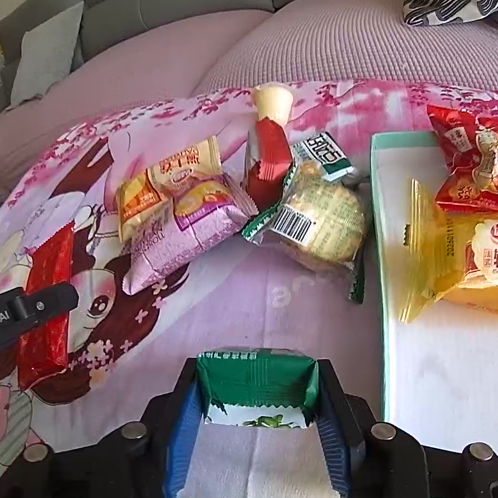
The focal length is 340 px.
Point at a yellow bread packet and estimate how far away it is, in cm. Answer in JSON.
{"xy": [173, 175], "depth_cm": 25.2}
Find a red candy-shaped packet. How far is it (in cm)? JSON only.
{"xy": [477, 145], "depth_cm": 16.7}
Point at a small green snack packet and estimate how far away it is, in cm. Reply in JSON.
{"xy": [249, 388], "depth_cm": 10.9}
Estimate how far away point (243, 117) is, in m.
0.329
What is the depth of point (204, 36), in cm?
62.5
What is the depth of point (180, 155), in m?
0.259
